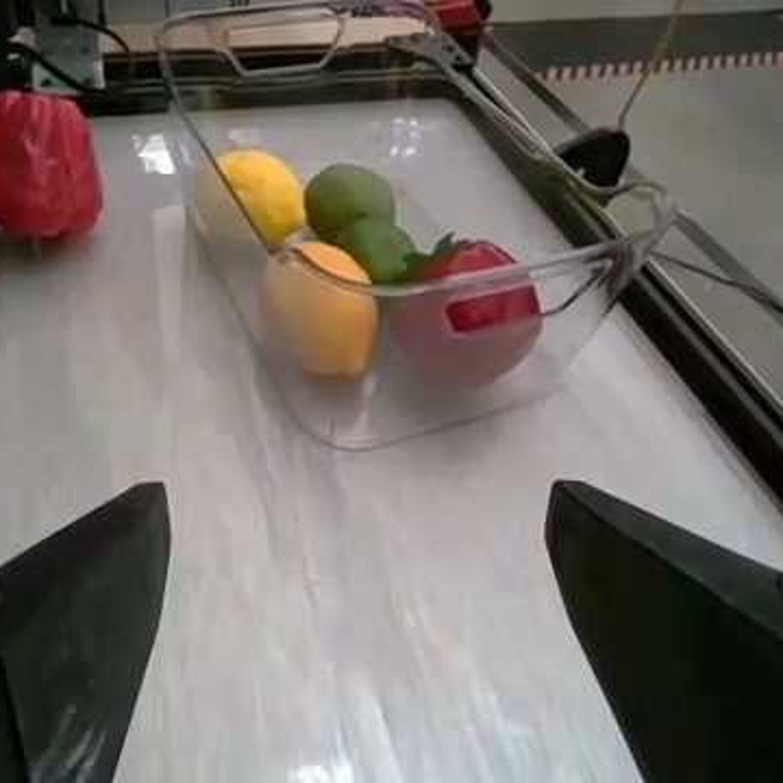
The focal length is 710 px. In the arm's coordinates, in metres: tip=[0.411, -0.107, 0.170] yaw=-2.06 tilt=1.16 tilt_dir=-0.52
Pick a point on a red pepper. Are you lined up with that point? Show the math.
Red pepper: at (31, 162)
Going straight down, the gripper lands: below the picture
Error right in the picture ≈ -0.141 m
Error up in the picture ≈ 0.289 m
Picture right, in the arm's axes = (cos(yaw), sin(yaw)) = (cos(-2.06), sin(-2.06)) = (-0.470, -0.883)
Picture up, in the arm's axes = (-sin(yaw), cos(yaw)) = (0.883, -0.470)
Move = error right × picture right + error up × picture up = -0.141 × (-0.470, -0.883) + 0.289 × (0.883, -0.470) = (0.321, -0.011) m
Target = tip + move = (0.411, -0.107) + (0.321, -0.011) = (0.732, -0.118) m
Distance to move = √(0.321² + (-0.011)²) = 0.321 m
Lined up (within 0.02 m)? 0.321 ≥ 0.02, so no
